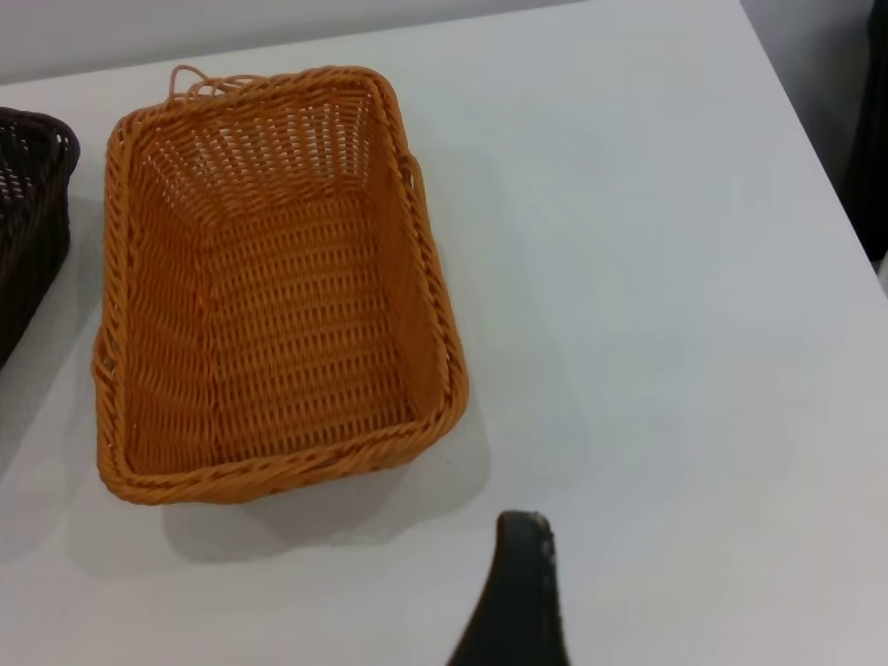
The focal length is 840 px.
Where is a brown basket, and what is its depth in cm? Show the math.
Location: (279, 353)
Edges: (106, 285), (444, 285)
Span in pixels = 444 - 106 = 338 px
True span ≈ 18.1 cm
Distance = focal length · true span / span in pixels = 840 · 18.1 / 338 = 45.0 cm
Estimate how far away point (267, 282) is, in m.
0.525
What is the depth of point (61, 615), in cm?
43.2
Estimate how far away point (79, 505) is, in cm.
46.2
